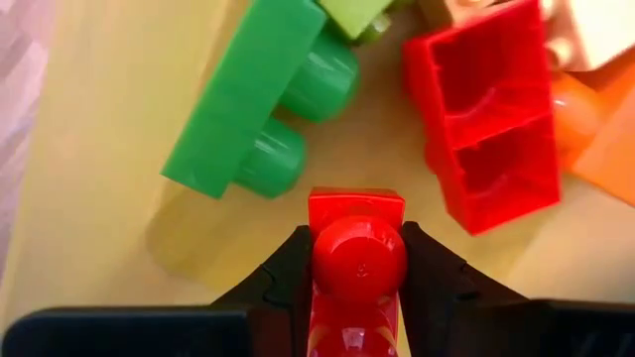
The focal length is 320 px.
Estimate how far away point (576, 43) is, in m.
0.09
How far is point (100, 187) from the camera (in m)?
0.13
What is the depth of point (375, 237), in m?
0.08
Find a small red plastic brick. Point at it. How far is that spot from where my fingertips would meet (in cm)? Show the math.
Where the fingertips would meet: at (350, 237), depth ≈ 11.0 cm
Small red plastic brick: at (477, 72), depth ≈ 10.1 cm
Forward = object depth − fingertip depth = 10.1 − 11.0 = -0.9 cm
Right of the fingertips ≈ 4.0 cm
Down from the fingertips ≈ -5.3 cm
Distance = √(forward² + right² + down²) = √((-0.9)² + 4.0² + (-5.3)²) = 6.7 cm
